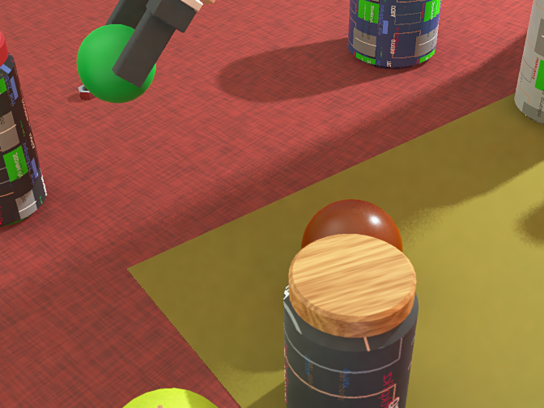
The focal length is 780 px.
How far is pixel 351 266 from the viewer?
0.403 m

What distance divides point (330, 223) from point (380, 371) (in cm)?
12.4

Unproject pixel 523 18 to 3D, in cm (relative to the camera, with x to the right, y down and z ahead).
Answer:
(27.5, -20.3, 86.4)

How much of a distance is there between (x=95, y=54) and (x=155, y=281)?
0.163 m

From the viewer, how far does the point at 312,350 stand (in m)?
0.394

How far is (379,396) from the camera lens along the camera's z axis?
0.410 meters

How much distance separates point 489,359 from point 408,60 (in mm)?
368

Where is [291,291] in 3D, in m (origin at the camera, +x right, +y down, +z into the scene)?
(0.010, 0.044, 0.395)

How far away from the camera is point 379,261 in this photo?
405 millimetres

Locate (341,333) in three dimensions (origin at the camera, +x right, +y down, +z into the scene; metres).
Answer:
(0.034, 0.063, 0.382)

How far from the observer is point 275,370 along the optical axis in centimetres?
48.4

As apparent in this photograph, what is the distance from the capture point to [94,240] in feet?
1.922

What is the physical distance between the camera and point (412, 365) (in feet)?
1.591

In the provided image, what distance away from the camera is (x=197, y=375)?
1.584 feet

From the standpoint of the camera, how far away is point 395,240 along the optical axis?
500mm

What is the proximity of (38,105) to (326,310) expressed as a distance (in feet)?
1.521
